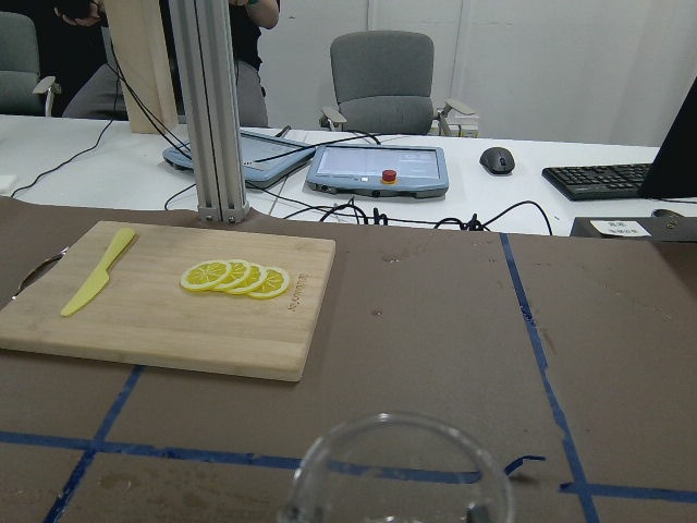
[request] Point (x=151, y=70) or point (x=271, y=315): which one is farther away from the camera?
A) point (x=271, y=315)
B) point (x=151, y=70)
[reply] B)
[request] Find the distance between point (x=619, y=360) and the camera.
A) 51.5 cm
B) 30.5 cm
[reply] A)
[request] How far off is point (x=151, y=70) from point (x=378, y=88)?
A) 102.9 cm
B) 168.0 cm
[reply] A)
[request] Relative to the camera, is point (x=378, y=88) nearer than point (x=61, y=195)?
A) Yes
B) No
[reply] B)
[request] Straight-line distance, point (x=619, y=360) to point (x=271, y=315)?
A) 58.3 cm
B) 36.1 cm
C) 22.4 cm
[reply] B)
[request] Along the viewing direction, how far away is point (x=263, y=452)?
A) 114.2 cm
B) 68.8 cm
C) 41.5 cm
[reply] C)
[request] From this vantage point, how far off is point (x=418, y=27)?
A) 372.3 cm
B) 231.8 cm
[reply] B)
